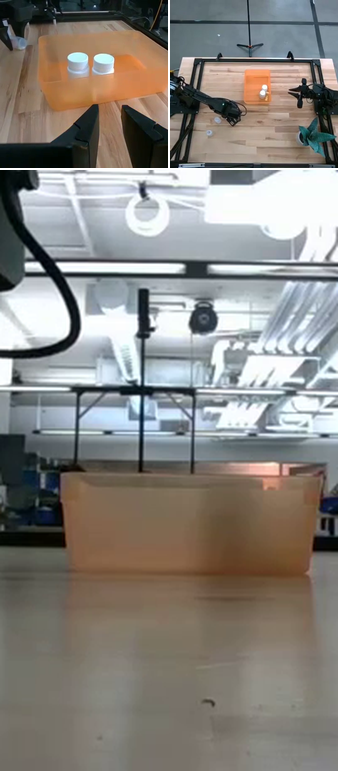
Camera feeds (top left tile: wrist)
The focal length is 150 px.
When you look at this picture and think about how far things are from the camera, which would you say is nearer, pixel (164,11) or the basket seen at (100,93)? basket seen at (100,93)
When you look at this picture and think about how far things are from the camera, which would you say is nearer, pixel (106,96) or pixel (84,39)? pixel (106,96)
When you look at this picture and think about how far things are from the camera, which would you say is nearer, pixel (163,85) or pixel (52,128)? pixel (52,128)
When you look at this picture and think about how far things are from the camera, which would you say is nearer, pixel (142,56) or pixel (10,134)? pixel (10,134)
